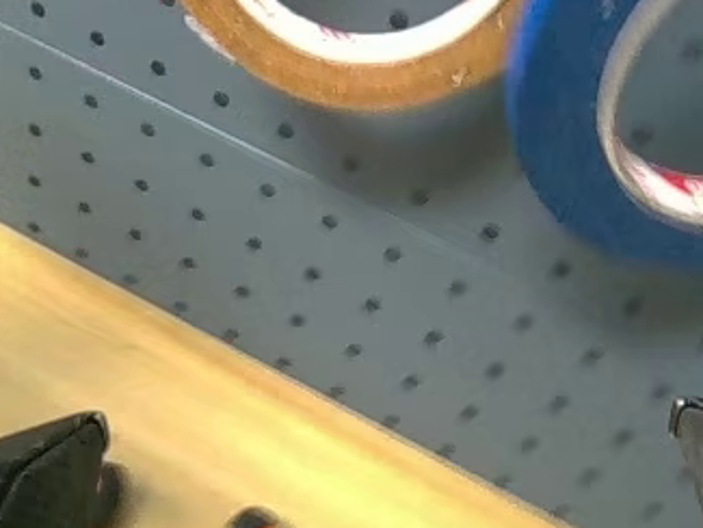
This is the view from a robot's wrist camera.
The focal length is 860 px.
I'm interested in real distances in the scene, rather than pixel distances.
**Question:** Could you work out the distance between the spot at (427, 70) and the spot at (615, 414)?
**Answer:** The distance is about 15.9 cm.

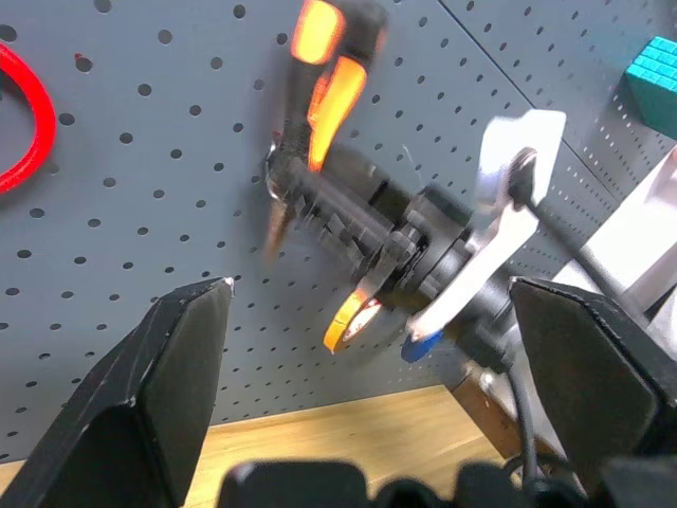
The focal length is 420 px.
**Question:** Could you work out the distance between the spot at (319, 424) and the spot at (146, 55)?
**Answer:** The distance is about 41.2 cm.

